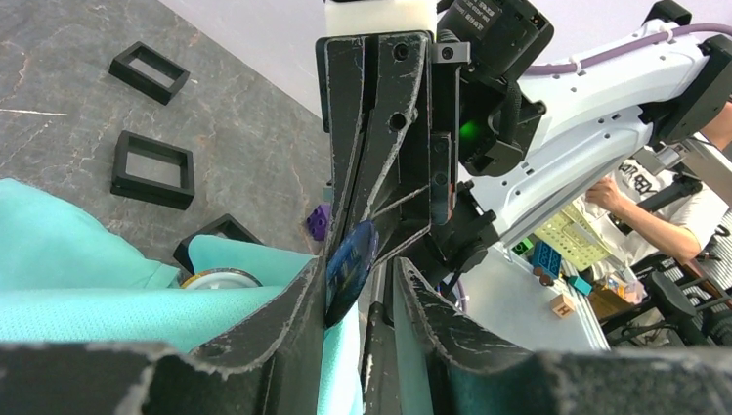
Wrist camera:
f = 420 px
| depth at the surface at <208, 127> (millimeters) | 528 |
| the surface at <499, 344> distance to camera (millimeters) | 75 |
| the surface at <659, 311> distance from viewpoint (millimeters) | 2914 |
| range to the surface at <306, 27> (millimeters) | 694 |
| estimated depth of the surface at <29, 15> (millimeters) | 462 |
| measured depth of the surface at <85, 79> (millimeters) | 449 |
| the surface at <190, 143> camera distance (millimeters) | 486 |
| the surface at <85, 79> / the surface at <190, 143> distance (millimeters) | 122 |
